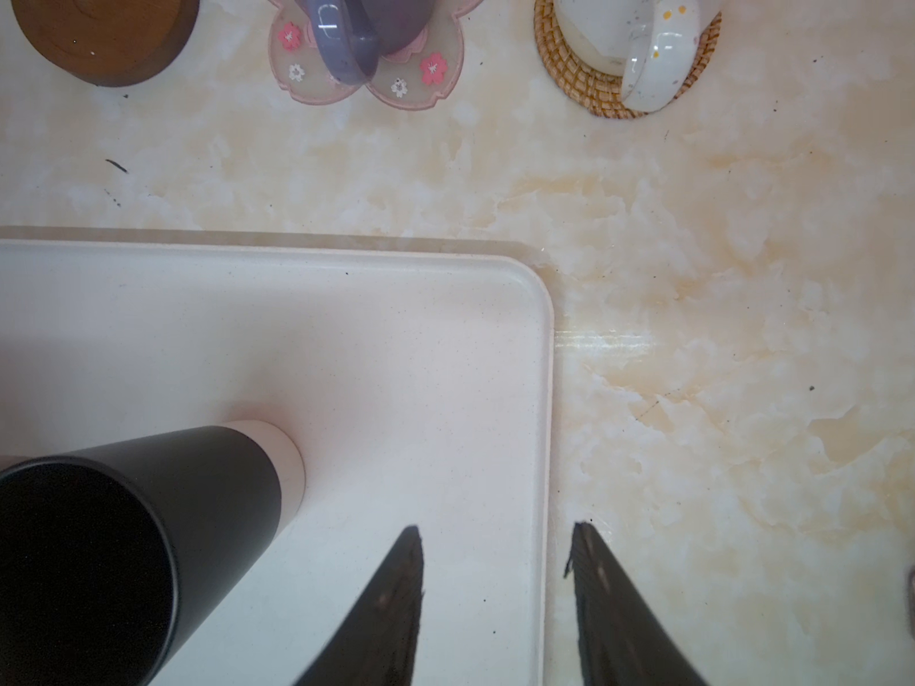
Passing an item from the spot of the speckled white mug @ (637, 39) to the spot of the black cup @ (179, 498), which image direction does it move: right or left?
left

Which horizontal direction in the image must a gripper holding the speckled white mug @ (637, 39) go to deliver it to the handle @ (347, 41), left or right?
left

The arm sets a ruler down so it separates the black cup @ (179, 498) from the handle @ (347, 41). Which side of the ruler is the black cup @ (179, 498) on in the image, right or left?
left

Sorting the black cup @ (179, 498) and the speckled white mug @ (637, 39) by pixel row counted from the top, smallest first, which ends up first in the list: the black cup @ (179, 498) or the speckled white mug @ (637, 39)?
the speckled white mug

